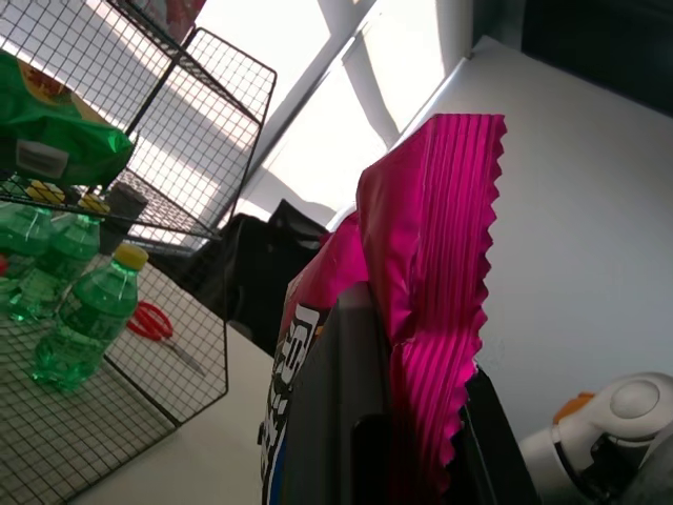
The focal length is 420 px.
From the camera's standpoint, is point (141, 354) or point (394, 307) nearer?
point (394, 307)

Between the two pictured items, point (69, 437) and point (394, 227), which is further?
point (69, 437)

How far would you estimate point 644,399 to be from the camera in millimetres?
309

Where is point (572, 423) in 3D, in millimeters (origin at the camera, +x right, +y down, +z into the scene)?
(208, 147, 355)

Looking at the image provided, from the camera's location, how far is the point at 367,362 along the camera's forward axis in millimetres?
67

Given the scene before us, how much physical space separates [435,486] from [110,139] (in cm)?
21.8

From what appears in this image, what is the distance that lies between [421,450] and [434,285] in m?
0.026

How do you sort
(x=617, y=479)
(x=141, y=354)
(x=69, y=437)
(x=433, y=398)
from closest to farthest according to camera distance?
(x=433, y=398) → (x=617, y=479) → (x=69, y=437) → (x=141, y=354)

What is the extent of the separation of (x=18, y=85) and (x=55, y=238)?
0.278 metres

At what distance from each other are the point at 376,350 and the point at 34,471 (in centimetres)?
38.1

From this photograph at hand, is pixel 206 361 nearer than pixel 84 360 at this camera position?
No

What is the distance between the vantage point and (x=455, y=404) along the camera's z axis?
0.062m

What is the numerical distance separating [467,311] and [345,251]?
63mm

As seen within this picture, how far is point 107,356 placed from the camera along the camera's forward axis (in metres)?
0.494

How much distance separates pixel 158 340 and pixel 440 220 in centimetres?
62.7

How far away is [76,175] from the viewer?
9.14 inches

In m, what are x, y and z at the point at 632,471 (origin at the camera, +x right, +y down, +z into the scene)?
(0.222, 0.161, 0.302)

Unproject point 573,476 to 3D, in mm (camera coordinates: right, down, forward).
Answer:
(197, 182, 334)

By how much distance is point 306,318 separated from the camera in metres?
0.133

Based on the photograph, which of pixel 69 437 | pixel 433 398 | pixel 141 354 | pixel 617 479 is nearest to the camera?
pixel 433 398

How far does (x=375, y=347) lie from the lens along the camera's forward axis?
0.232ft

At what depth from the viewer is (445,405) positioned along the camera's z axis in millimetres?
62

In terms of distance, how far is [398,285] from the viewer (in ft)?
0.235
